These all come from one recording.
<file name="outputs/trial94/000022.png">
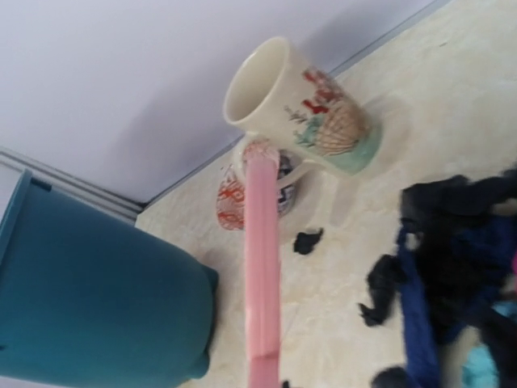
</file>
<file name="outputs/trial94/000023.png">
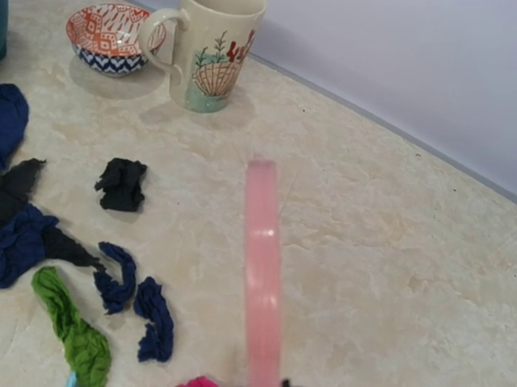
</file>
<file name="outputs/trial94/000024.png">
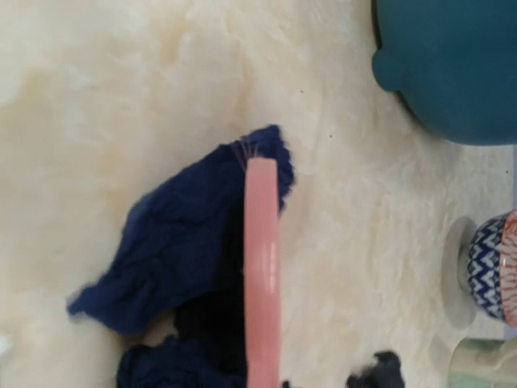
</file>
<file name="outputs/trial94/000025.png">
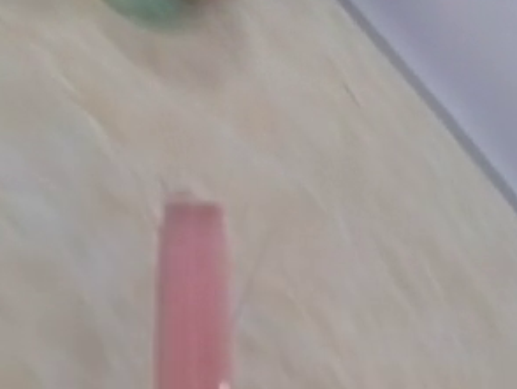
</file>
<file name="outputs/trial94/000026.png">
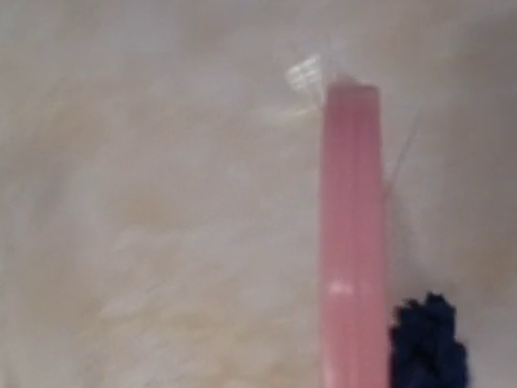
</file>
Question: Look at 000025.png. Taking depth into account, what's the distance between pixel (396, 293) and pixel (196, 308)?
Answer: 344 millimeters or so.

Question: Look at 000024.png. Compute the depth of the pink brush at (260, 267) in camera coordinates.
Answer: It's about 108 millimeters away.

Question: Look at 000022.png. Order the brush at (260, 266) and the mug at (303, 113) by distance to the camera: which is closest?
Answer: I'd say the brush.

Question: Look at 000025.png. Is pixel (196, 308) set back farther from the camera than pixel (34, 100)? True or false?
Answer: False.

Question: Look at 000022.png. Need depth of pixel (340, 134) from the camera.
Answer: Roughly 375 millimeters.

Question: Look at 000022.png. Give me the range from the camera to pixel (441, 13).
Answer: Roughly 402 millimeters from the viewpoint.

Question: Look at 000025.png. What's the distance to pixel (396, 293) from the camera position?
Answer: Approximately 455 millimeters.

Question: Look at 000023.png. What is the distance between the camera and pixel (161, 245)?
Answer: Approximately 365 millimeters.

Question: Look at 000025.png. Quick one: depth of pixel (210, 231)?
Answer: I'd say 135 millimeters.

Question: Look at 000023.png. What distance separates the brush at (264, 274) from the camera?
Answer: Approximately 110 millimeters.

